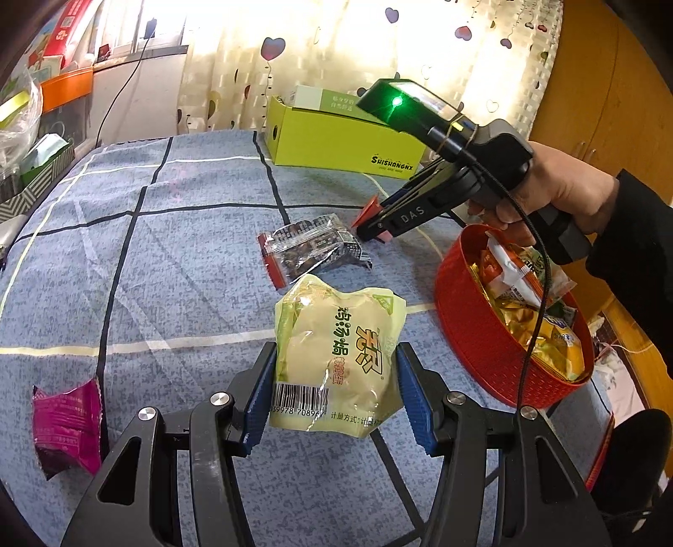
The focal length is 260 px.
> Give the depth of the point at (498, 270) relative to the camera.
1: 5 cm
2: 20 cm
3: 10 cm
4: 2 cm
2
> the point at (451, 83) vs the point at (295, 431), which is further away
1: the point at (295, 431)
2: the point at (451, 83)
2
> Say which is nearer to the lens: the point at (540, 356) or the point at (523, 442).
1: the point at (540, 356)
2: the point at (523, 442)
2
